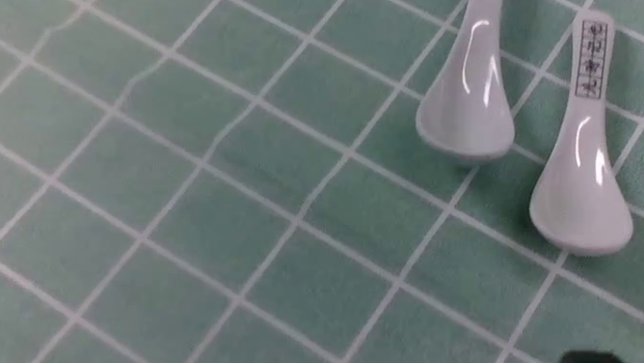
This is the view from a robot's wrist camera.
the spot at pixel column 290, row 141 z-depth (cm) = 37.3
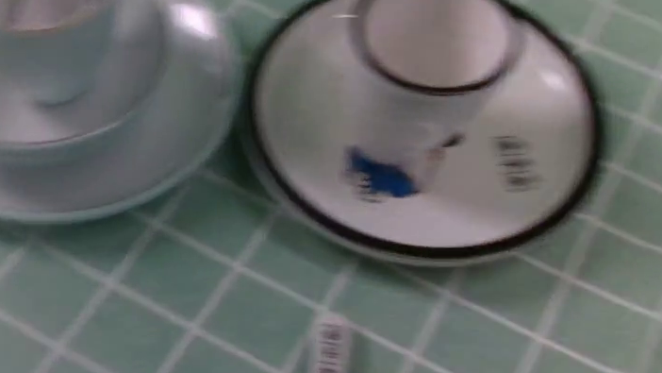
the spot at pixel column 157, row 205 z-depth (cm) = 43.1
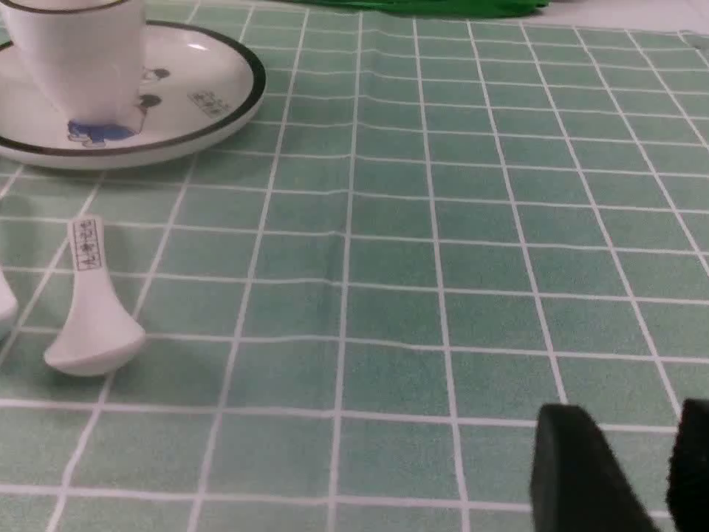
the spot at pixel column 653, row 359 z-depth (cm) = 30.9
